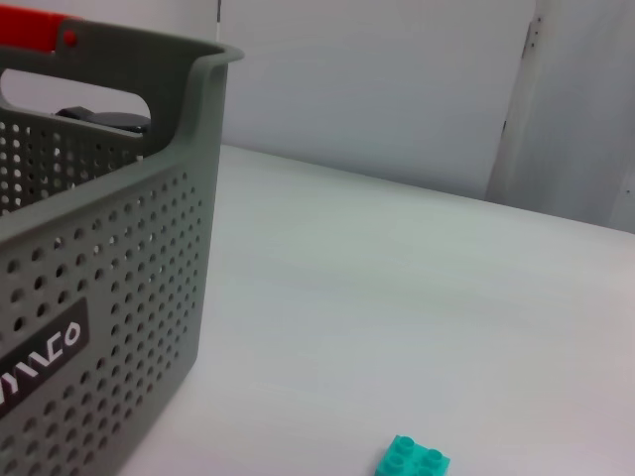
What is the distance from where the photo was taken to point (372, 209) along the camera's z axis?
2.287 ft

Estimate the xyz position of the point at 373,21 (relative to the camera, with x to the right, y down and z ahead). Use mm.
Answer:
(80, -282, 775)

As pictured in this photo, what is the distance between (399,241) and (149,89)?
331mm

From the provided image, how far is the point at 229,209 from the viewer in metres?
0.64

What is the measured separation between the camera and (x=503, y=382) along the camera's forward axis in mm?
413

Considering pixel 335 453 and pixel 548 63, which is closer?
pixel 335 453

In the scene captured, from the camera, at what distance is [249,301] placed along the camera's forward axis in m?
0.47

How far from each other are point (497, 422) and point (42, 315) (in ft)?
0.91

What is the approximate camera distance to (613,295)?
56.5cm

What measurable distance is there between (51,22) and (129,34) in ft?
0.18

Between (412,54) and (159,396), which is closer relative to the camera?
(159,396)

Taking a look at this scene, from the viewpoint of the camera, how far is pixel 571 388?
0.42 m

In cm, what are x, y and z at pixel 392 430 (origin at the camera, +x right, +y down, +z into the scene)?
(4.7, 11.0, 35.2)

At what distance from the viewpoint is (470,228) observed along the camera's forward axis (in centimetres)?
67.8

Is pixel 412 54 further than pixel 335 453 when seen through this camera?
Yes

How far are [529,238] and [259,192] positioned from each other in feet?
1.01

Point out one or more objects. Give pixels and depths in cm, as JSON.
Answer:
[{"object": "teal block", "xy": [412, 459], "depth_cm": 32.1}, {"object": "bin wall", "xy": [100, 298], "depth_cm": 23.5}]

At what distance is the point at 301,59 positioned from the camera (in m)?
0.81
